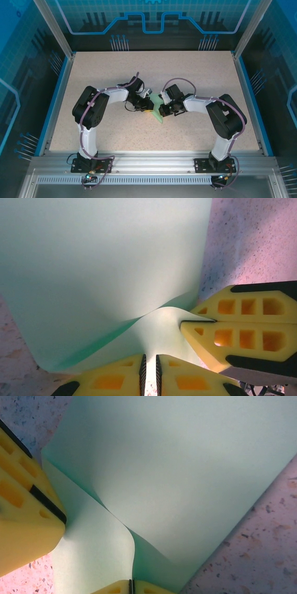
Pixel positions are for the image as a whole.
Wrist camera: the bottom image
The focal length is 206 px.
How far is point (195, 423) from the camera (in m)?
0.082
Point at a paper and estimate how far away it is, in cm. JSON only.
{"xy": [187, 456], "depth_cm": 8.3}
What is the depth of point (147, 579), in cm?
9.3
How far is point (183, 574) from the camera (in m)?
0.086
